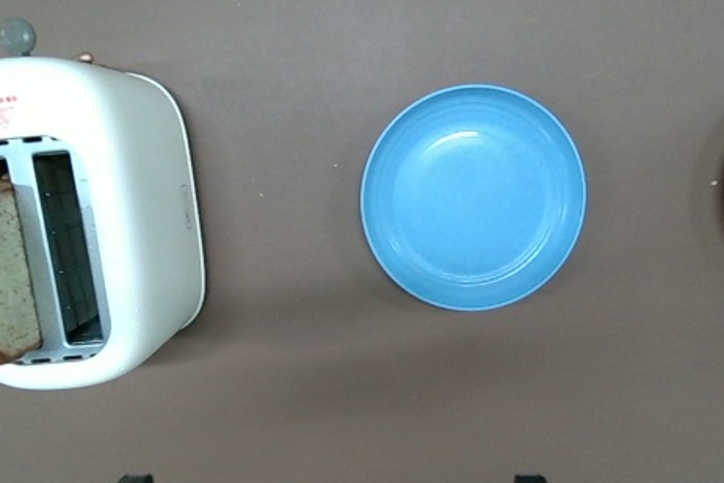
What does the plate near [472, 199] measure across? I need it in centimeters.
Probably around 19.8 cm.

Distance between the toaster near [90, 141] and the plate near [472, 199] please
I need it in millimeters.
My estimate is 317 mm.

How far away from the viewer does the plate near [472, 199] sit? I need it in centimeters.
Roughly 55.0 cm.

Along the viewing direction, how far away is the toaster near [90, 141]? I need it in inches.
The depth is 15.2 in.

